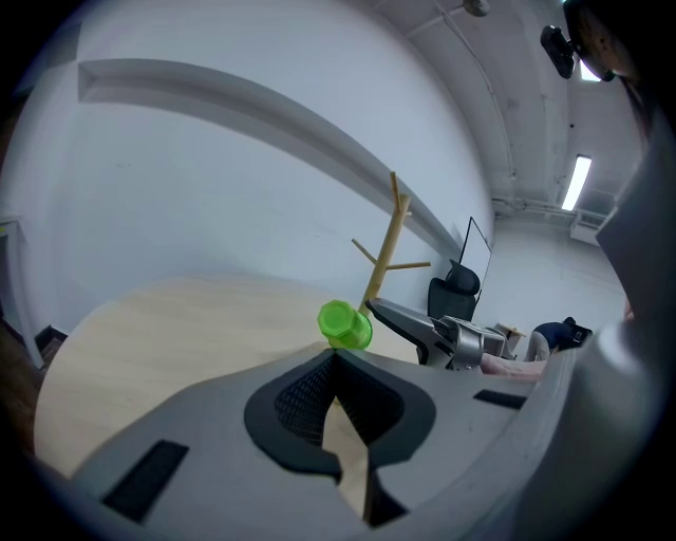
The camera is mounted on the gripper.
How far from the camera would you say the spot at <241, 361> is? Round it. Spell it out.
Twenty-one centimetres
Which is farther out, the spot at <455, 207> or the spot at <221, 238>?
The spot at <455, 207>
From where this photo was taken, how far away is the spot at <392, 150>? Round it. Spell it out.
Seventy-five centimetres
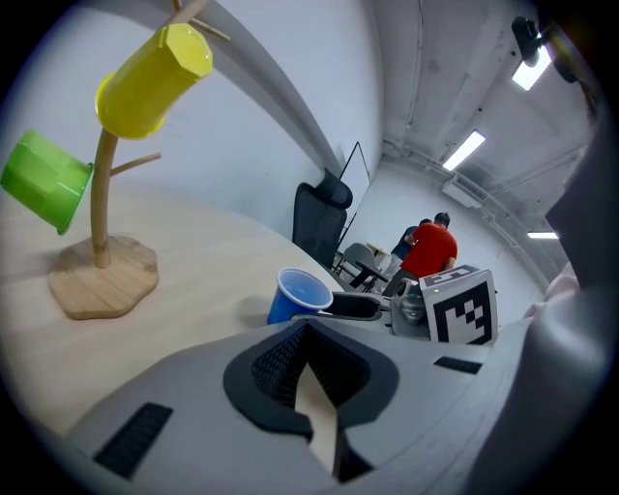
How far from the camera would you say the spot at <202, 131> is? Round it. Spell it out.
Forty-nine centimetres
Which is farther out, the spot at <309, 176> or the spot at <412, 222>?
The spot at <412, 222>
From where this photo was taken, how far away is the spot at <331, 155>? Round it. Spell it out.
One hundred thirty-four centimetres
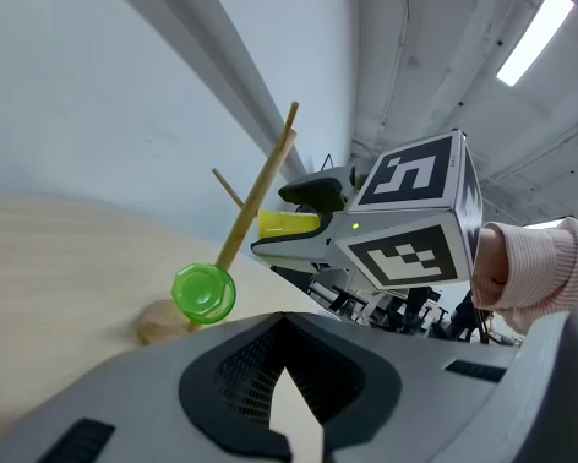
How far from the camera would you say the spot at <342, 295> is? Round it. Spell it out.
One hundred twenty-one centimetres
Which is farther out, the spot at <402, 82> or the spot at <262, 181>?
The spot at <402, 82>
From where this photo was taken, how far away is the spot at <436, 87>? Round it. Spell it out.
One hundred sixty centimetres
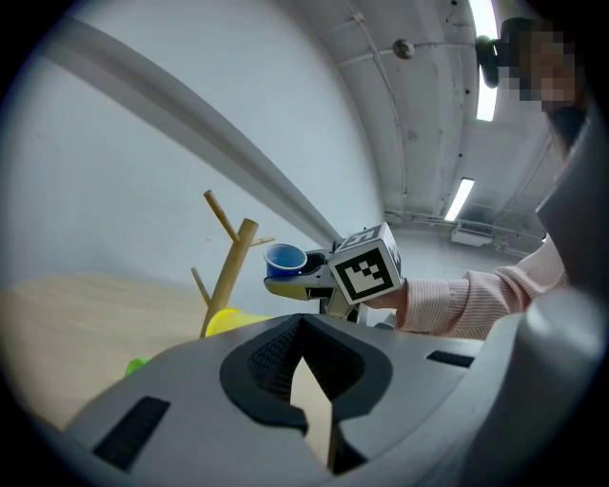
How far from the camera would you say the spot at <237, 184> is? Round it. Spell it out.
Seventy-one centimetres
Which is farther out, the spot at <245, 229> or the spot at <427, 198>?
The spot at <427, 198>
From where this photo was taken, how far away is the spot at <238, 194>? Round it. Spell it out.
Seventy-three centimetres
